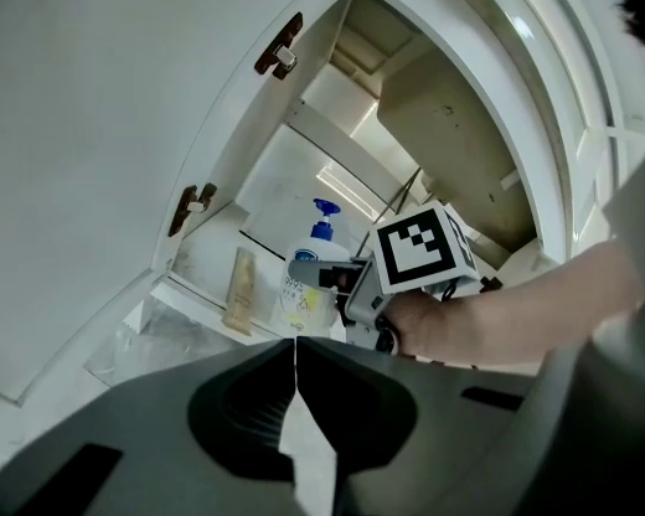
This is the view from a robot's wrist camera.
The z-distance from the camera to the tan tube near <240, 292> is 11.2 inches.
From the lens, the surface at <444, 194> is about 17.7 inches away.
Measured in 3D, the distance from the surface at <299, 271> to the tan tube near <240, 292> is 5.0 inches.
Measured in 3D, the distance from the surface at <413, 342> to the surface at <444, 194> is 17.6 inches.
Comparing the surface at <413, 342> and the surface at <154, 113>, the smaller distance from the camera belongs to the surface at <154, 113>.
